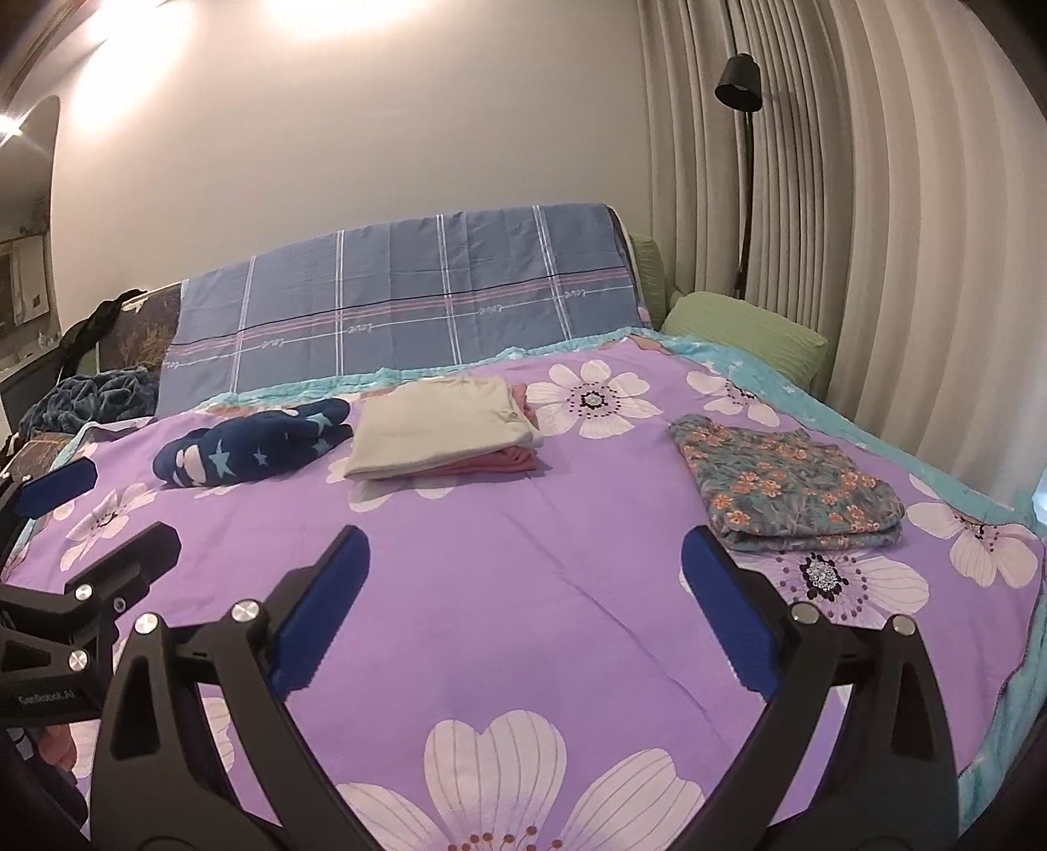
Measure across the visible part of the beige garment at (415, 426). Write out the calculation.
True span: about 22.0 cm
Edges: (353, 440), (516, 405)
Span in pixels = sqrt((516 - 353)^2 + (440 - 405)^2) = 167 px
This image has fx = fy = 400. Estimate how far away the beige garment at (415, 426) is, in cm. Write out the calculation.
Distance from the camera = focal length * true span / span in pixels = 400 * 22.0 / 167 = 52.7 cm
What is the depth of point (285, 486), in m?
0.437
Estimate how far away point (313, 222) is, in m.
1.097
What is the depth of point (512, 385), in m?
0.657
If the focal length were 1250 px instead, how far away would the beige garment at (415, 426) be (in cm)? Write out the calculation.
Distance from the camera = focal length * true span / span in pixels = 1250 * 22.0 / 167 = 164.7 cm
